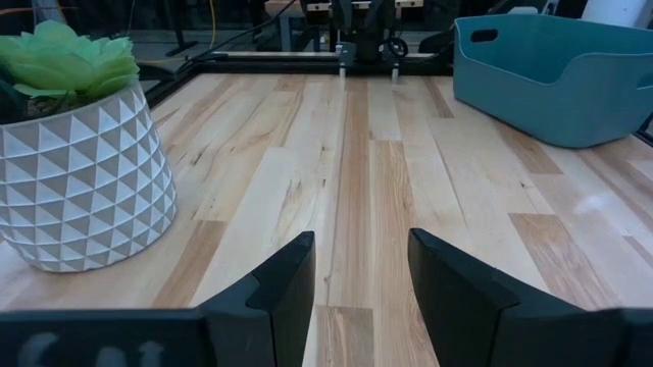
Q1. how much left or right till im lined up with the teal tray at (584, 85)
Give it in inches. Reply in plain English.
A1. The lateral move that lines the hand up with the teal tray at (584, 85) is 10.8 inches right.

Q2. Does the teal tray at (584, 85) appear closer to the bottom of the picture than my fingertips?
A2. No.

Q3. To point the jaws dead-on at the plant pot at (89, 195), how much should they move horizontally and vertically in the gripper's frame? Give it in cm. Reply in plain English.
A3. Aligning the claw with the plant pot at (89, 195) in the tool frame takes 18.3 centimeters left and 3.0 centimeters down.

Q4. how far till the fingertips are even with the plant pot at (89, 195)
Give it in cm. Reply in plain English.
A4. The axial distance from the jaws to the plant pot at (89, 195) is 12.0 centimeters.

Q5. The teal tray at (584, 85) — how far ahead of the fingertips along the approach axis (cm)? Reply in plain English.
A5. The remaining forward travel before the fingers are even with the teal tray at (584, 85) is 28.9 centimeters.

